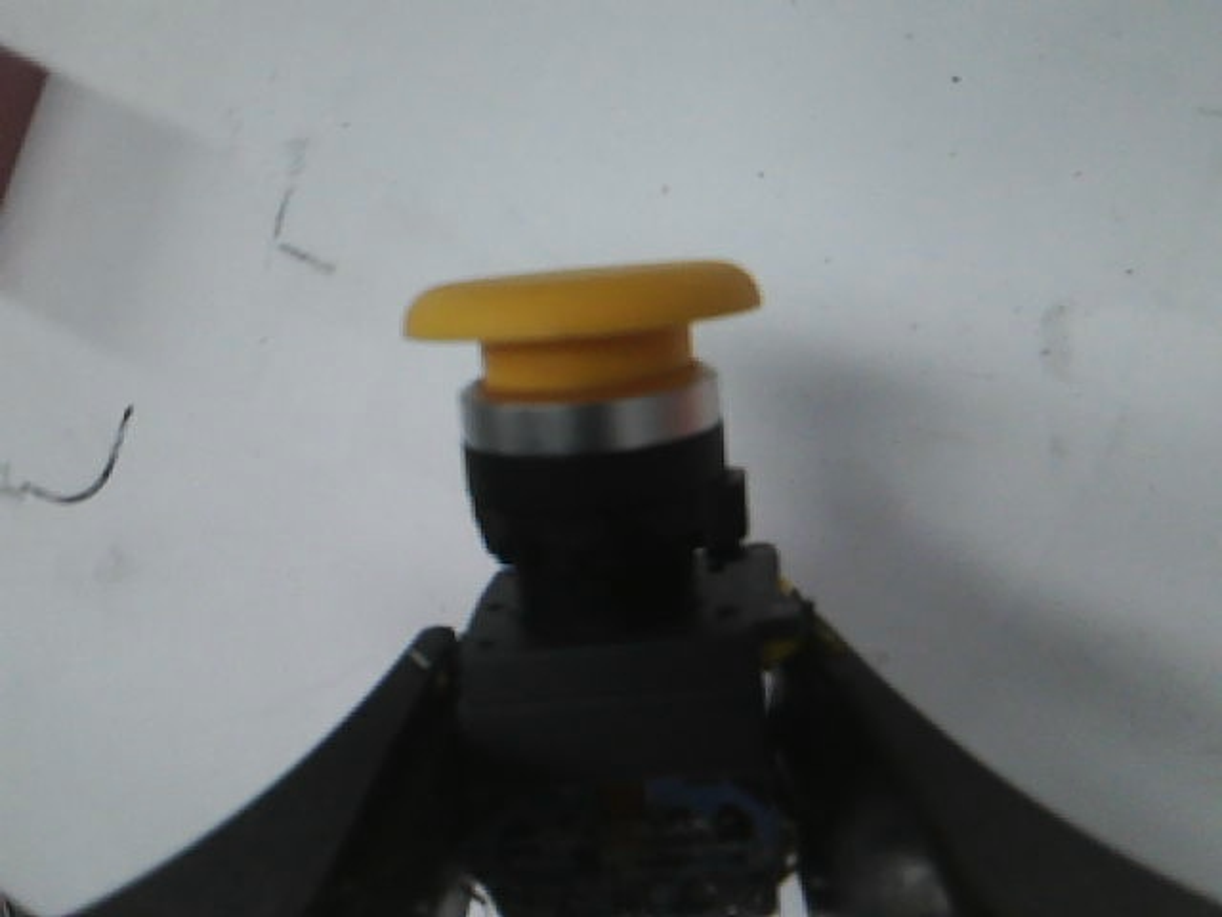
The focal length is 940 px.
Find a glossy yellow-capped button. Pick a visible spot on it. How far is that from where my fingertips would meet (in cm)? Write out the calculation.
Where the fingertips would meet: pixel (629, 694), depth: about 11.7 cm
Glossy yellow-capped button: pixel (596, 329), depth: about 8.9 cm
Ahead = object depth - fingertip depth = 8.9 - 11.7 = -2.8 cm
Right of the fingertips: about -0.4 cm
Down from the fingertips: about -4.2 cm
Total distance = sqrt(ahead^2 + right^2 + down^2) = sqrt((-2.8)^2 + (-0.4)^2 + (-4.2)^2) = 5.1 cm
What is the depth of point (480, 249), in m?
0.23
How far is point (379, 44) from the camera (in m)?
0.24
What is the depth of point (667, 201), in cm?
22.3
